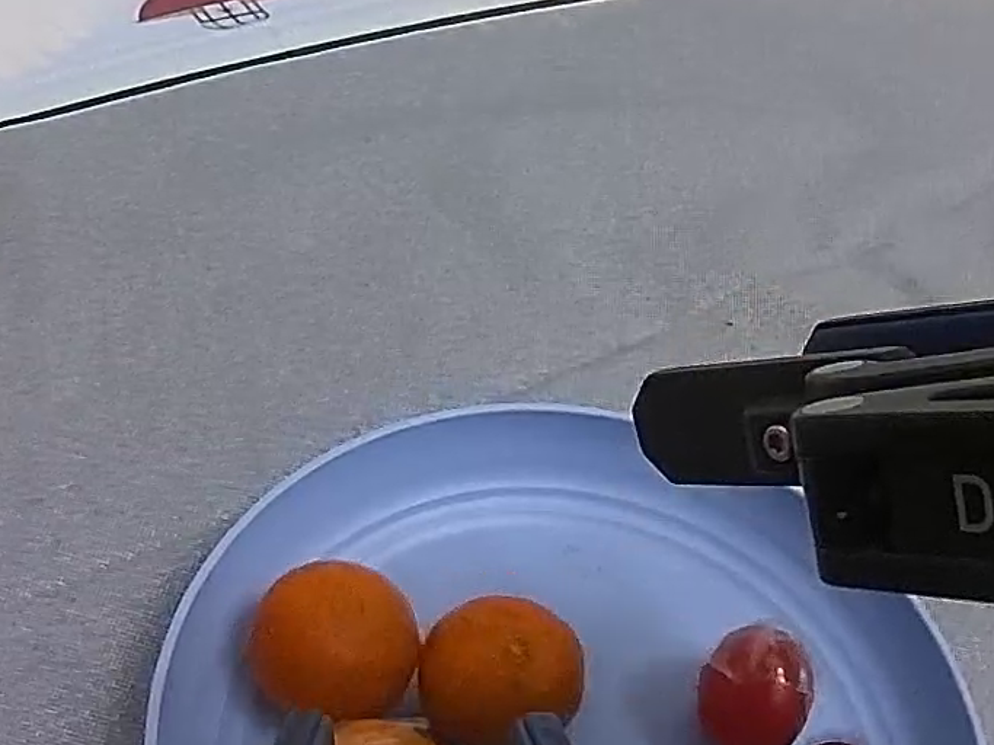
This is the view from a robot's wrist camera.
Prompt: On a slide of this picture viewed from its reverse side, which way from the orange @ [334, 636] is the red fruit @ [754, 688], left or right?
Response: left

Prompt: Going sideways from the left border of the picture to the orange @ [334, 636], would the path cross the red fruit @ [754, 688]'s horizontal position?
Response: no

